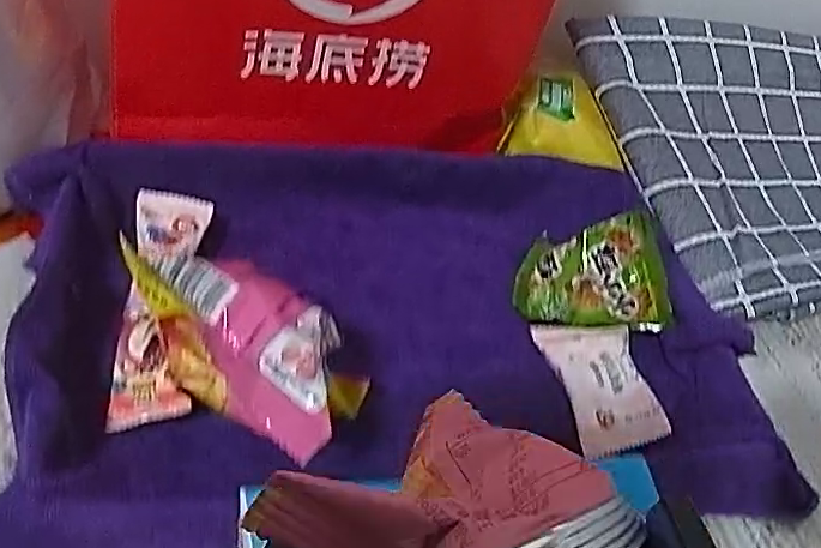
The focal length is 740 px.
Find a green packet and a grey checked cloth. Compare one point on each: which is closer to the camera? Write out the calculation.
Green packet: pixel (605, 274), depth ≈ 37.7 cm
Grey checked cloth: pixel (758, 138), depth ≈ 51.9 cm
Depths: 37.7 < 51.9
Closer to the camera: green packet
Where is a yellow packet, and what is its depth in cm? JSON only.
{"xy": [551, 116], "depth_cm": 45.4}
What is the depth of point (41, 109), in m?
0.308
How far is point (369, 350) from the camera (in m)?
0.347
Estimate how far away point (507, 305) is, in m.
0.394
